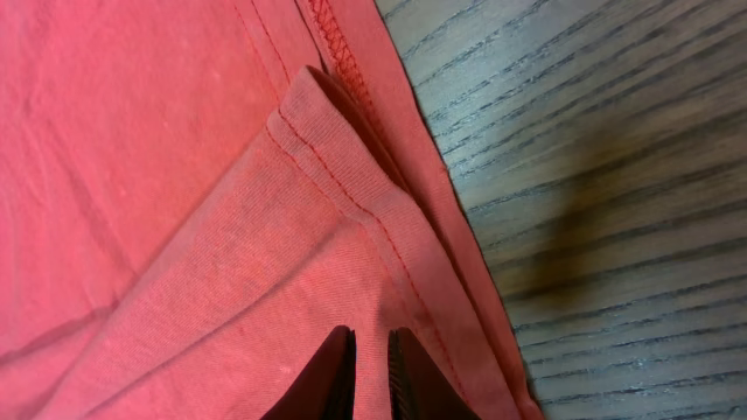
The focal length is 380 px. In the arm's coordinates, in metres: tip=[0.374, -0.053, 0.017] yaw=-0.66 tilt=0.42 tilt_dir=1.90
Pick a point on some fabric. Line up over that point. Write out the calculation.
Fabric: at (231, 217)
Spot straight below the gripper: (393, 311)
Gap right in the picture: about -0.051 m
Gap up in the picture: about 0.027 m
Picture right, in the arm's axes = (cos(yaw), sin(yaw)) = (cos(-0.66), sin(-0.66)) = (0.790, -0.613)
Picture up, in the arm's axes = (-sin(yaw), cos(yaw)) = (0.613, 0.790)
Move = gap right * picture right + gap up * picture up = -0.051 * (0.790, -0.613) + 0.027 * (0.613, 0.790) = (-0.024, 0.053) m
Target = tip + move = (0.374, -0.053) + (-0.024, 0.053) = (0.350, 0.000) m
Length of the move = sqrt((-0.024)^2 + 0.053^2) = 0.058 m
Lined up already (within 0.02 m)? 0.058 >= 0.02, so no
